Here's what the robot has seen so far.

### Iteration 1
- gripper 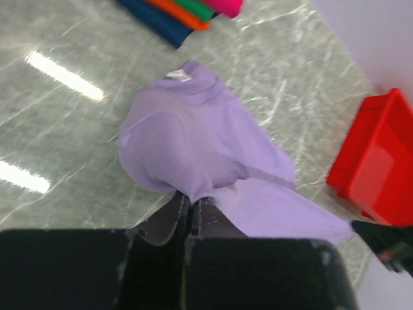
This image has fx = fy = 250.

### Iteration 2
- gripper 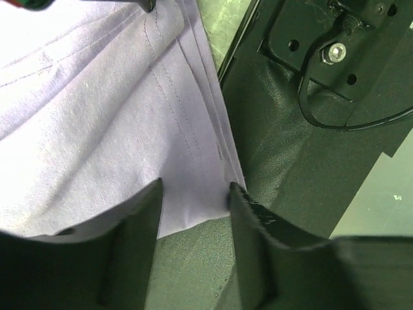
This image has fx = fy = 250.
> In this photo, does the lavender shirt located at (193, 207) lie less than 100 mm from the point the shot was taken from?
no
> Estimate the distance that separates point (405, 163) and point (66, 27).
~224 mm
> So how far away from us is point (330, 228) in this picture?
~176 mm
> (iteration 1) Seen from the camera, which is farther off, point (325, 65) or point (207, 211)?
point (325, 65)
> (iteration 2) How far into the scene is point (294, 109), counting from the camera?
~153 mm
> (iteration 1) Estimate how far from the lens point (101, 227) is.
~401 mm
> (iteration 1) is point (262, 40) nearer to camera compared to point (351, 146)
yes
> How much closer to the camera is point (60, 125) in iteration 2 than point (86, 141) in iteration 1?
226 mm
